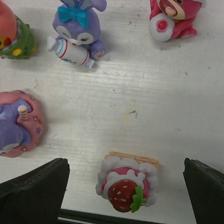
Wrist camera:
Q1. Please say if the purple bunny near (77, 32) is on the left or right of the tool. Tell me briefly.
A1. It's left for the purple bunny near (77, 32).

Q2. I need to center on the pink bear near (171, 19). Shift left or right? Tell me briefly.
A2. Right, judging by the image.

Q3. How far ahead of the fingertips, along the approach axis, is the pink bear near (171, 19)? Tell me briefly.
A3. Approximately 3.5 in.

Q4. Robot self-check: advance 7 in in gripper direction; still short of the purple bunny near (77, 32)?
A4. No.

Q5. I'd like the distance from the camera to the pink strawberry-topped toy near (127, 187). Tell me briefly.
A5. 5.7 in.

